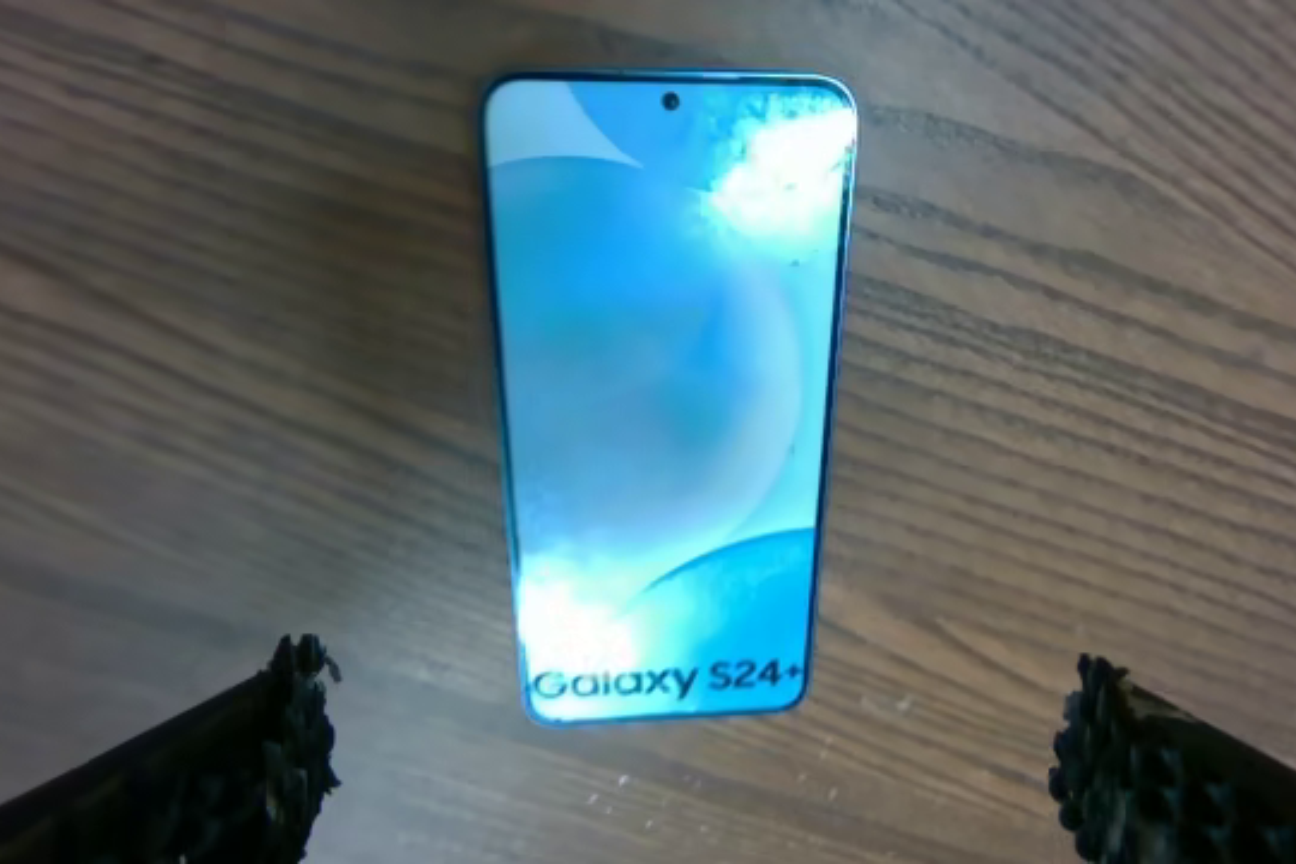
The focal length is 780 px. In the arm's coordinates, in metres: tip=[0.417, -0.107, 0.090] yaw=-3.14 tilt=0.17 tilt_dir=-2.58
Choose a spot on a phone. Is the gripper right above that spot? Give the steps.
Phone: pixel (668, 176)
Spot straight below the gripper: (646, 443)
Gap right in the picture ≈ 0.005 m
Gap up in the picture ≈ 0.058 m
Picture right, in the arm's axes = (cos(yaw), sin(yaw)) = (cos(-3.14), sin(-3.14)) = (-1.000, -0.002)
Picture up, in the arm's axes = (-sin(yaw), cos(yaw)) = (0.002, -1.000)
Move = gap right · picture right + gap up · picture up = 0.005 · (-1.000, -0.002) + 0.058 · (0.002, -1.000) = (-0.005, -0.058) m
Goal = tip + move = (0.417, -0.107) + (-0.005, -0.058) = (0.412, -0.165) m
Length of the move = √((-0.005)² + (-0.058)²) = 0.058 m
Lined up (within 0.02 m)? 0.058 ≥ 0.02, so no
